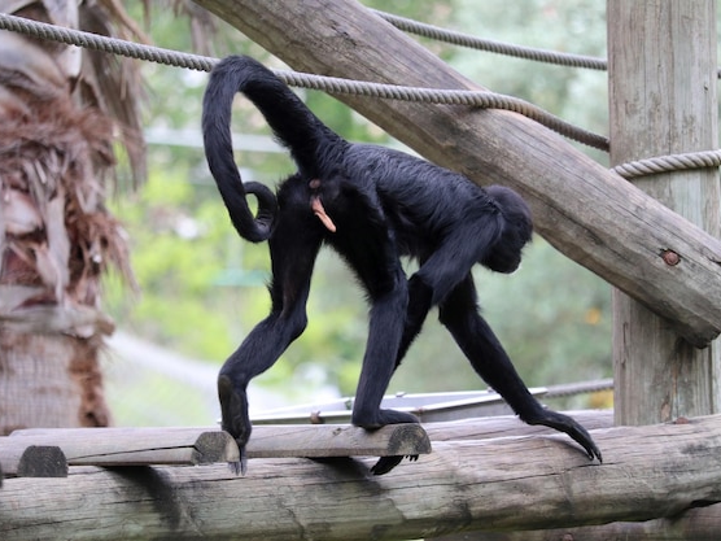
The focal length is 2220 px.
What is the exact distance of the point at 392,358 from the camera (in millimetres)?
6851

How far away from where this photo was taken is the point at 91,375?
10.5 meters

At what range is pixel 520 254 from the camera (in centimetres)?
862

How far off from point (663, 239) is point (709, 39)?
98 centimetres

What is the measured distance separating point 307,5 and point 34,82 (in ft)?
7.45

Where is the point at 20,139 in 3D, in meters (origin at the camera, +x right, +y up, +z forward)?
(-1.50, 0.58, 9.76)

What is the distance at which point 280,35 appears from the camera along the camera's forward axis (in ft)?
26.6

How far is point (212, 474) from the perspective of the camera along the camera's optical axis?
6.02 m

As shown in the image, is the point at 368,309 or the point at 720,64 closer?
the point at 368,309

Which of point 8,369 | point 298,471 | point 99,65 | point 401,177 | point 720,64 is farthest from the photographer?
point 720,64

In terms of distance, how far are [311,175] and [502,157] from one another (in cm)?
128

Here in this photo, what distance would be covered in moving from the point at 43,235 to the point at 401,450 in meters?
4.30

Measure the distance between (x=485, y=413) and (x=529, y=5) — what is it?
14367mm

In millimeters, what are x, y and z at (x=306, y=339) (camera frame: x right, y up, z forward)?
(-1000, -1277, 41191)

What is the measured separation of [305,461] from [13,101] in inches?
153

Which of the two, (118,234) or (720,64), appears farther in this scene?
(720,64)

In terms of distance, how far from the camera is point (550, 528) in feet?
24.6

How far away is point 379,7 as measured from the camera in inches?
1236

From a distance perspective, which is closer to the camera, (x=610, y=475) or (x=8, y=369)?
(x=610, y=475)

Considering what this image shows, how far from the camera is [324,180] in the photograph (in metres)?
7.25

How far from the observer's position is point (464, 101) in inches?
318

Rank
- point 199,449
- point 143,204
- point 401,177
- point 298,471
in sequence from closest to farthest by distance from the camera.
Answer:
point 199,449 < point 298,471 < point 401,177 < point 143,204

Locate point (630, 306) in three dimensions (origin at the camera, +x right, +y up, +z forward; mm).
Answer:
(1094, -147, 8965)
